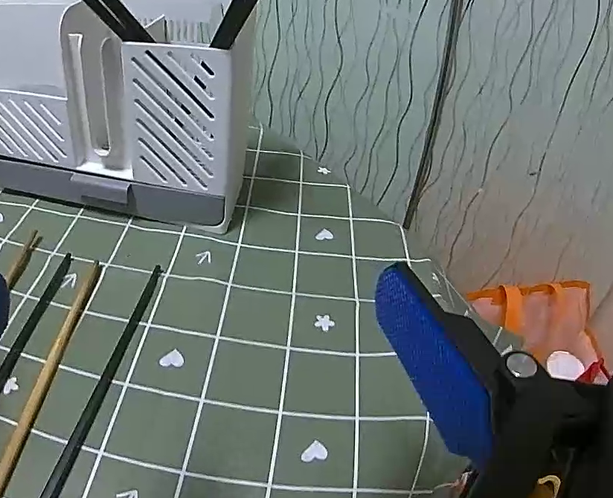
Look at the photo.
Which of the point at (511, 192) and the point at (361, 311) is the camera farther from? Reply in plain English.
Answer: My answer is the point at (511, 192).
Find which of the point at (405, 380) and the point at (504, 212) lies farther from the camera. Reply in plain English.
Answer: My answer is the point at (504, 212).
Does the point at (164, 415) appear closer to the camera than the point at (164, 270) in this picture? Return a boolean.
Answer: true
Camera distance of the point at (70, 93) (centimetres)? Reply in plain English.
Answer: About 30.7 centimetres from the camera.
